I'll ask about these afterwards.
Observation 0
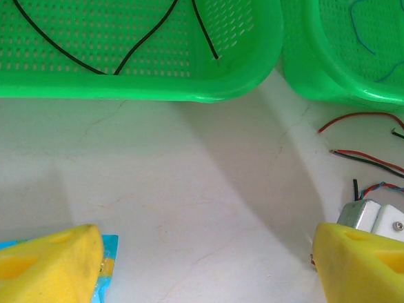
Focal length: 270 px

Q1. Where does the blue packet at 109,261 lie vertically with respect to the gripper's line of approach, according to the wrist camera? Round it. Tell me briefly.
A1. Offset is 10 centimeters down.

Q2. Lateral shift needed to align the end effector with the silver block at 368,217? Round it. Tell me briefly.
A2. For the silver block at 368,217: 10 centimeters to the right.

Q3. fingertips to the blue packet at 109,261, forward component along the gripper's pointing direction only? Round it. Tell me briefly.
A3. 7 centimeters from the fingertips.

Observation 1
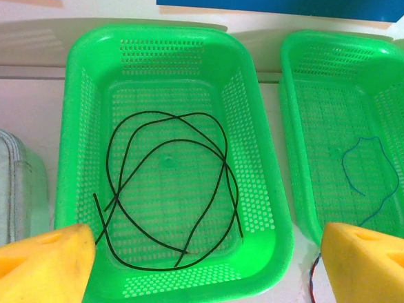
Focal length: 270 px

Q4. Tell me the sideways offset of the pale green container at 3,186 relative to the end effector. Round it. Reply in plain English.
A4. For the pale green container at 3,186: 22 centimeters to the left.

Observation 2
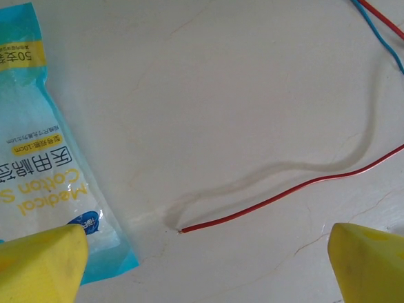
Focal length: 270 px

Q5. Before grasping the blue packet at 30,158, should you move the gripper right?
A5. no

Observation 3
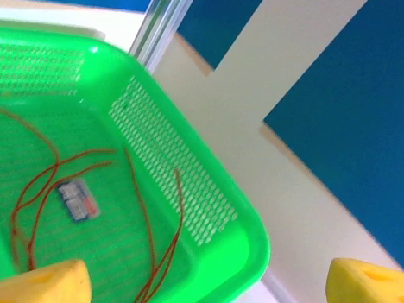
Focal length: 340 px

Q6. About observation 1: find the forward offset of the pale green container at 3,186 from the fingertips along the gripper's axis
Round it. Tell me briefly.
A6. Something like 17 centimeters.

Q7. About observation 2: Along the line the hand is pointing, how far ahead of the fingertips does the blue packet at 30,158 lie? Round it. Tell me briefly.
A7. 6 centimeters in the pointing direction.

